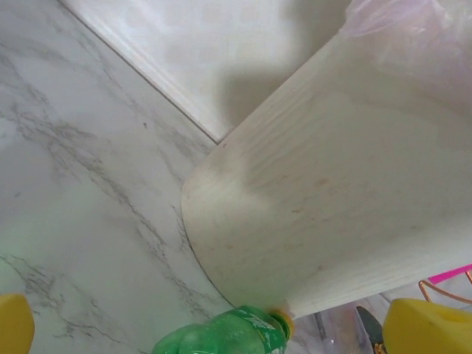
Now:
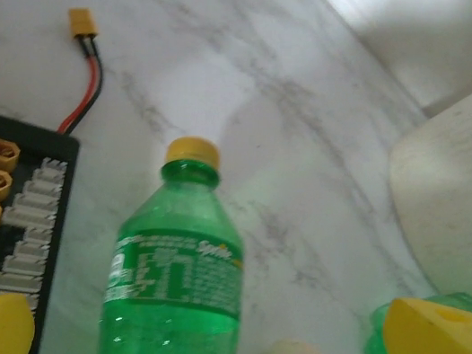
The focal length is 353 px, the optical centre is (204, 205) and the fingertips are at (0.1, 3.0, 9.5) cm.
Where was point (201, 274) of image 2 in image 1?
out of view
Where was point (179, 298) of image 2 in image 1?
out of view
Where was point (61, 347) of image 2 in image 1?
out of view
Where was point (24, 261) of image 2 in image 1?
out of view
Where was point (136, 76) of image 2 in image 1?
out of view
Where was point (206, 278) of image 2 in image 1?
out of view
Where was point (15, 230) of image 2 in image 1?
out of view
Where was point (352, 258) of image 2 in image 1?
[138, 294]
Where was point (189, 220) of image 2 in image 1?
out of view
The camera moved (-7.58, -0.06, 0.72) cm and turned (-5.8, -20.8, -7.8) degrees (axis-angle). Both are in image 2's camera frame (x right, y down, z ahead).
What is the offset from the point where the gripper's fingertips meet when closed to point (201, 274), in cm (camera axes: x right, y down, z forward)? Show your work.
In image 1: out of view, so can't triangulate
Depth ≈ 13.8 cm
Right of the camera = (x - centre x) * depth / focal length = (201 - 204) * 13.8 / 353 = -0.1 cm
Down from the camera = (y - centre y) * depth / focal length = (274 - 205) * 13.8 / 353 = 2.7 cm
From the fingertips = (right, down, depth) - fingertips = (-0.1, 2.7, 13.8) - (0.1, 3.0, 9.5) = (-0.2, -0.3, 4.3) cm
Would the fingertips close on that exact spot? no
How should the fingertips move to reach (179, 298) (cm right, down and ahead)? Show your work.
In image 1: out of view, so can't triangulate
Depth ≈ 13.2 cm
Right of the camera = (x - centre x) * depth / focal length = (179 - 204) * 13.2 / 353 = -0.9 cm
Down from the camera = (y - centre y) * depth / focal length = (298 - 205) * 13.2 / 353 = 3.5 cm
From the fingertips = (right, down, depth) - fingertips = (-0.9, 3.5, 13.2) - (0.1, 3.0, 9.5) = (-1.0, 0.5, 3.7) cm
Would the fingertips close on that exact spot? no
